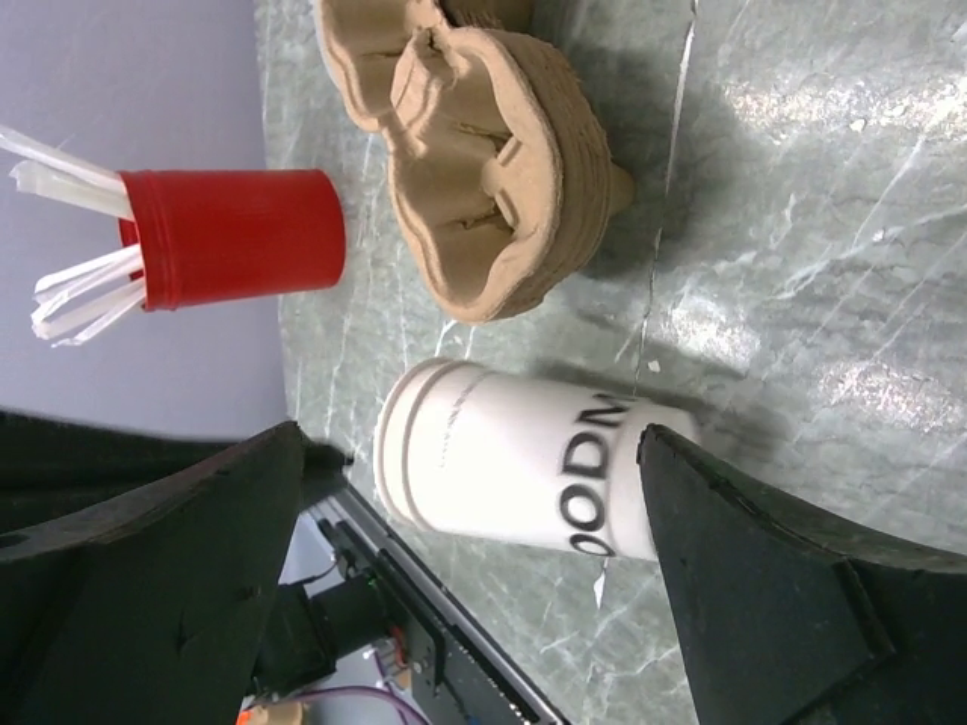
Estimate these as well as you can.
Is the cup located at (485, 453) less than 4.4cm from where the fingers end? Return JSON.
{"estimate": false}

